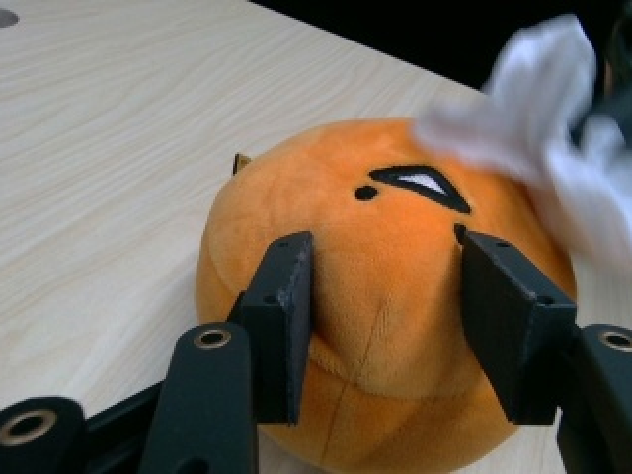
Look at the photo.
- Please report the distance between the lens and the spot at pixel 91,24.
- Around 37.8 cm.
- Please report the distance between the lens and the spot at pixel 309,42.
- Around 44.5 cm.
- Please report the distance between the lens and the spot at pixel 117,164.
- Around 25.1 cm.
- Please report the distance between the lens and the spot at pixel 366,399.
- Around 9.0 cm.
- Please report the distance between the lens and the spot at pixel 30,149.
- Around 24.8 cm.
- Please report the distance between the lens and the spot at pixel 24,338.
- Around 16.9 cm.
